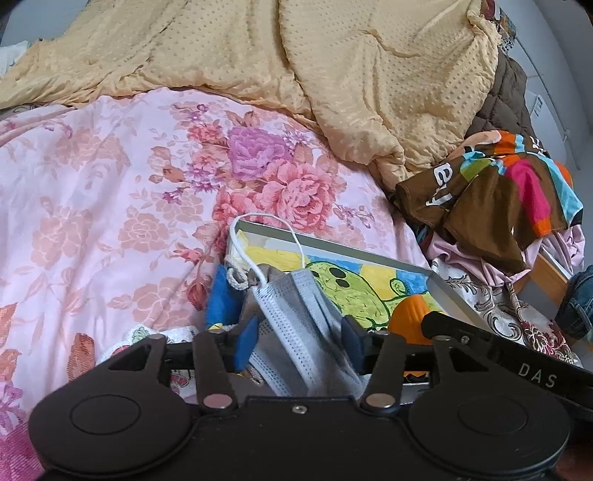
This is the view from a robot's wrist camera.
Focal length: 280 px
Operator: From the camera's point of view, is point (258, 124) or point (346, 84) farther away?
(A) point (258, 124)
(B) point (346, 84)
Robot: B
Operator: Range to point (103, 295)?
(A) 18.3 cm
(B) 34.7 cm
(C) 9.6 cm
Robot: A
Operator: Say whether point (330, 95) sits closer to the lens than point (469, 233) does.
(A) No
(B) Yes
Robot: A
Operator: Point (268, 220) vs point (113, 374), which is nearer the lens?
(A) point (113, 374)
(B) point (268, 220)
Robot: A
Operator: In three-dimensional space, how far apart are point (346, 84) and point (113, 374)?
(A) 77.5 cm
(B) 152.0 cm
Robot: A
